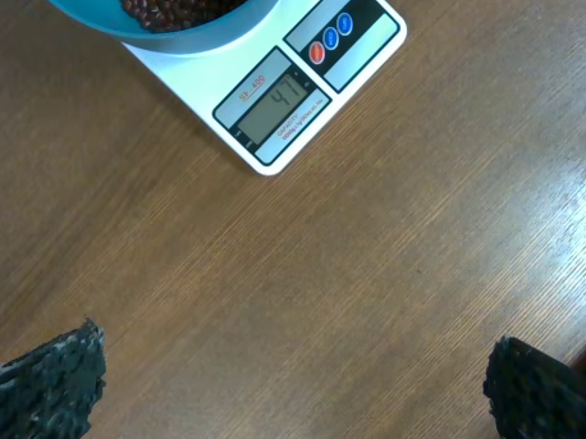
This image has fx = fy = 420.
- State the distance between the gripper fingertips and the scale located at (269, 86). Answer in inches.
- 9.2 inches.
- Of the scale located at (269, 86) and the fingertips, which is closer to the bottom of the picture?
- The fingertips.
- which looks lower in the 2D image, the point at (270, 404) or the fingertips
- The point at (270, 404).
